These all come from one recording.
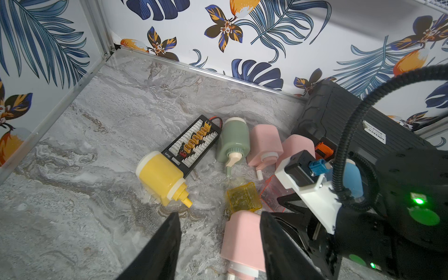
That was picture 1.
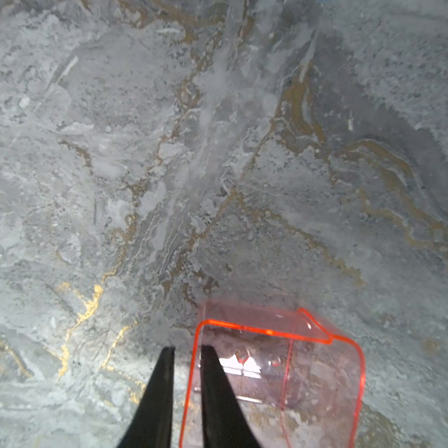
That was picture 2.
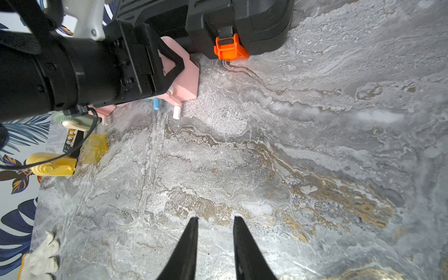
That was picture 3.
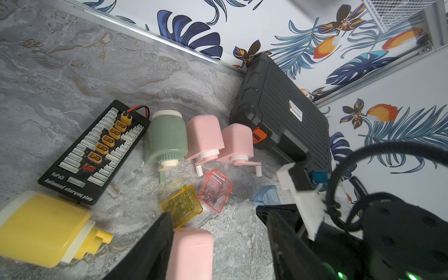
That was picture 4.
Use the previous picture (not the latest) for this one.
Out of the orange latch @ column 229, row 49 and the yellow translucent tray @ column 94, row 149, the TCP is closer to the orange latch.
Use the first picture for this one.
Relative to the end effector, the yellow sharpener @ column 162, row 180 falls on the left.
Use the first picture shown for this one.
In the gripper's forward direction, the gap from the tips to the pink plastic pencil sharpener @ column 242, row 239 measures three inches.
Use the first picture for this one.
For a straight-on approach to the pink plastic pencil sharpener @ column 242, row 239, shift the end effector one inch right and five inches down.
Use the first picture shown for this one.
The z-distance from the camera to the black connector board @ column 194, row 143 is thirteen inches.
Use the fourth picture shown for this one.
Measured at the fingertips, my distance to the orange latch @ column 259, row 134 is twelve inches.
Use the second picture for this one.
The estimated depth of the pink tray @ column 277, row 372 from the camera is five inches.
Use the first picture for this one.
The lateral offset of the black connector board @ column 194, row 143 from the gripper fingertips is two inches left.
